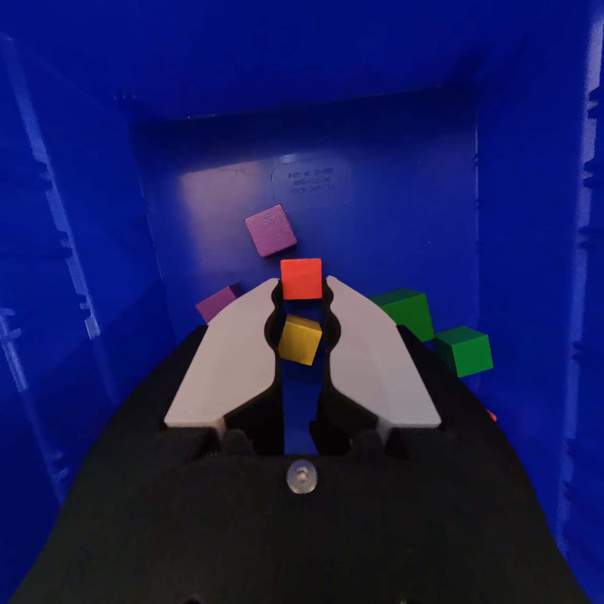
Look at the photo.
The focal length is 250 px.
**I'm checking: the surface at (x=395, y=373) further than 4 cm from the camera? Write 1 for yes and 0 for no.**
1

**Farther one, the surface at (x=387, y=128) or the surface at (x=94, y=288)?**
the surface at (x=387, y=128)

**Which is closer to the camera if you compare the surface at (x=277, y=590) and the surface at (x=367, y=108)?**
the surface at (x=277, y=590)

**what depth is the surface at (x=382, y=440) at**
about 6.3 cm

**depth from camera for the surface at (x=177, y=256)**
about 14.3 cm

